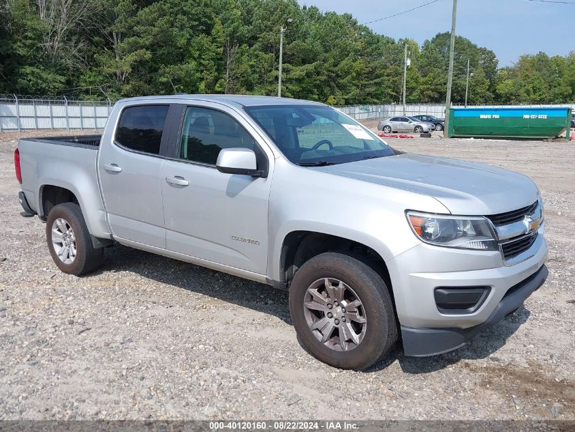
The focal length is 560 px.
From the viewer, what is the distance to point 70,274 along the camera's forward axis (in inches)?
235

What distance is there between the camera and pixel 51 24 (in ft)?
150

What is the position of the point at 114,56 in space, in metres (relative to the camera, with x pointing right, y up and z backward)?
(-15.26, 13.97, -48.93)

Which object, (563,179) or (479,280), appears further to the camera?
(563,179)

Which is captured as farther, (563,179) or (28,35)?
(28,35)

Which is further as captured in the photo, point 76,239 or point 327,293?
point 76,239

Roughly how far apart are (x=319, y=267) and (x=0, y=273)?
13.2ft

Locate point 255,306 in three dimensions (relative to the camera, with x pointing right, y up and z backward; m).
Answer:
(-0.30, -0.84, -5.16)

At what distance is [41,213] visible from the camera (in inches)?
245

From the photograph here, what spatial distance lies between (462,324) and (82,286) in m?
3.84

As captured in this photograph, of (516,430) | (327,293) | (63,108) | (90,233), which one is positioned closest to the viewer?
(516,430)

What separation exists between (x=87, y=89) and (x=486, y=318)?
4940 centimetres

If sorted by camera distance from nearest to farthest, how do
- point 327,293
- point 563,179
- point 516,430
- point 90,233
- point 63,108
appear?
point 516,430 → point 327,293 → point 90,233 → point 563,179 → point 63,108

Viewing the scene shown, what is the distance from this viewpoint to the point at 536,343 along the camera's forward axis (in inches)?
172

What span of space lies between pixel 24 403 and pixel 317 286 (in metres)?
2.02

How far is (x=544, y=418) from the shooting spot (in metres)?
3.35

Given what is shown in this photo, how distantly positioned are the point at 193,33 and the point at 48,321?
54.0 meters

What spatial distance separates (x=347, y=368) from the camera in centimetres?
387

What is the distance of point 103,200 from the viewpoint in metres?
5.42

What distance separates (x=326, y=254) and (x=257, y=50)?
202 feet

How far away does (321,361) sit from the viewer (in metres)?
4.02

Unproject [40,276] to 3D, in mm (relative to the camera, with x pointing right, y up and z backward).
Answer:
(-2628, -645, -5916)

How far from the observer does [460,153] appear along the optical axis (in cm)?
2244
